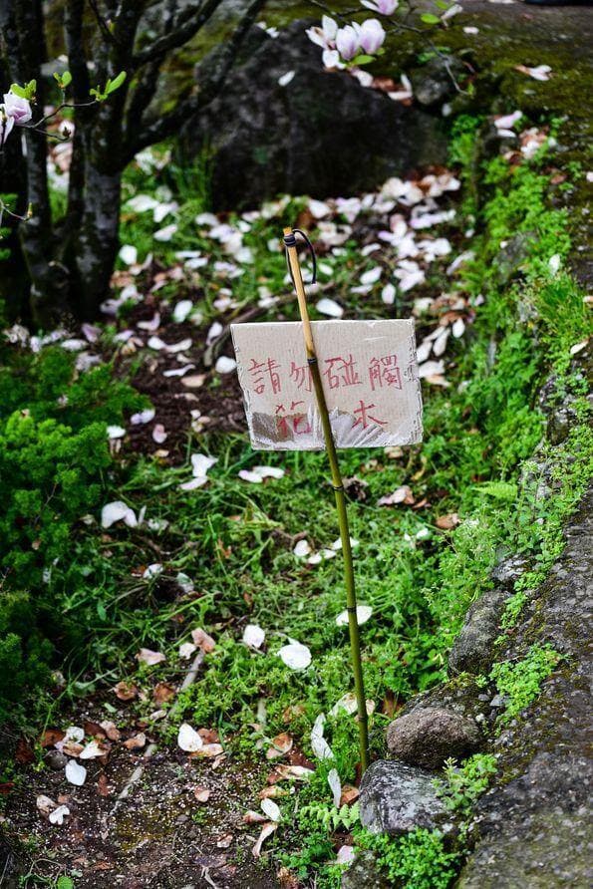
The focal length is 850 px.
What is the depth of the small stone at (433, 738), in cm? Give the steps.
Edges: (385, 738), (481, 738)
Real span ≈ 21.9 cm
Span in the image = 481 − 385 = 96 px
Distance from the camera = focal length × real span ÷ span in the image = 850 × 21.9 ÷ 96 = 193.9 cm
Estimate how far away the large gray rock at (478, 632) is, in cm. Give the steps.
Edges: (492, 591), (470, 674)
Real span ≈ 22.4 cm
Span in the image = √((492 − 470)² + (674 − 591)²) = 86 px
Distance from the camera = focal length × real span ÷ span in the image = 850 × 22.4 ÷ 86 = 221.4 cm
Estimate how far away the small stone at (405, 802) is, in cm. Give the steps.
Edges: (359, 813), (449, 814)
Real span ≈ 19.9 cm
Span in the image = √((449 − 359)² + (814 − 813)²) = 90 px
Distance from the camera = focal length × real span ÷ span in the image = 850 × 19.9 ÷ 90 = 187.9 cm
